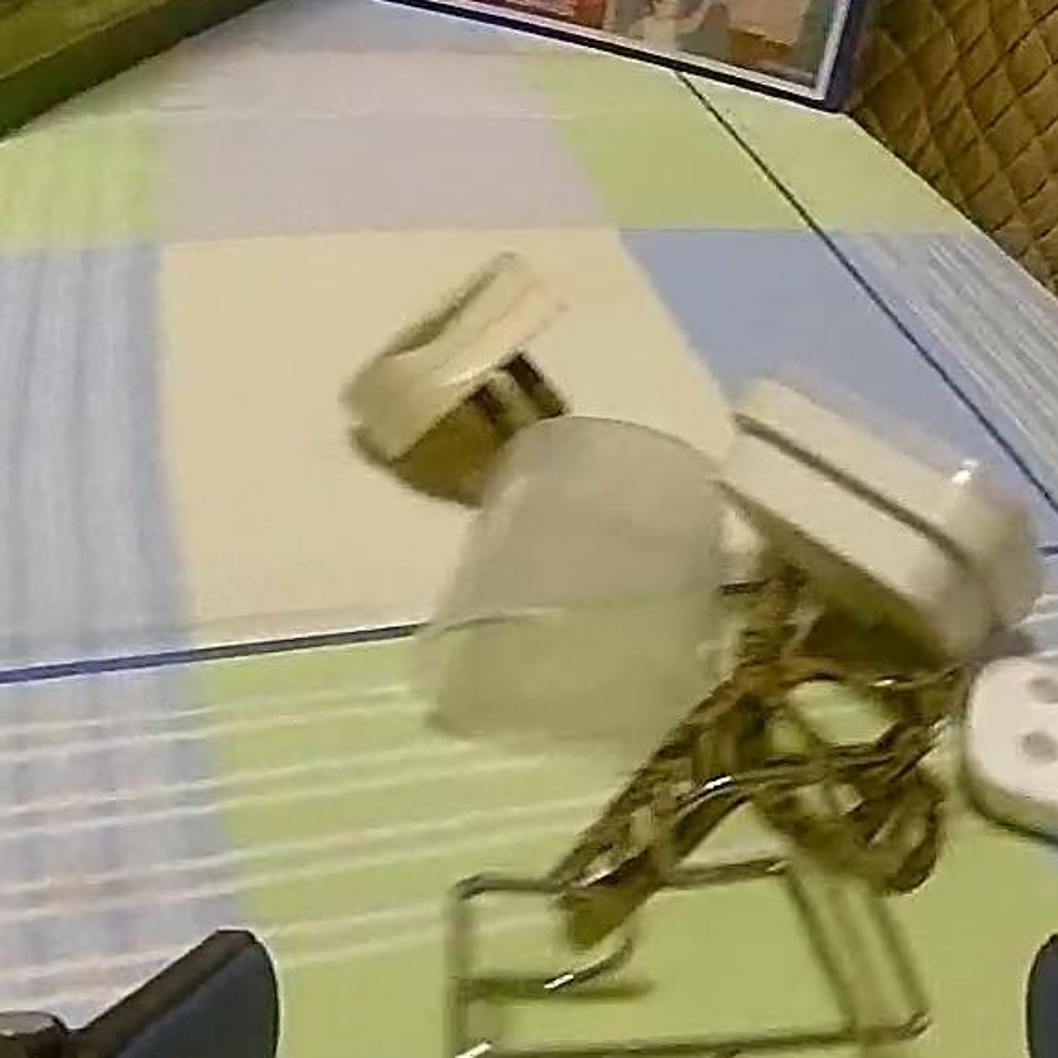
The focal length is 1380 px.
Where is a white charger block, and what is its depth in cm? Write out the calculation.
Pixel: (900, 531)
Endpoints: (733, 440), (1034, 602)
Apparent size = √((1034 − 733)² + (602 − 440)²) = 342 px
Physical size ≈ 6.7 cm
Distance from the camera = focal length × physical size / apparent size = 1380 × 6.7 / 342 = 27.0 cm
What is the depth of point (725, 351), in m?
0.38
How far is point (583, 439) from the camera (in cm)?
28.5
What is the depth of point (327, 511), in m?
0.29
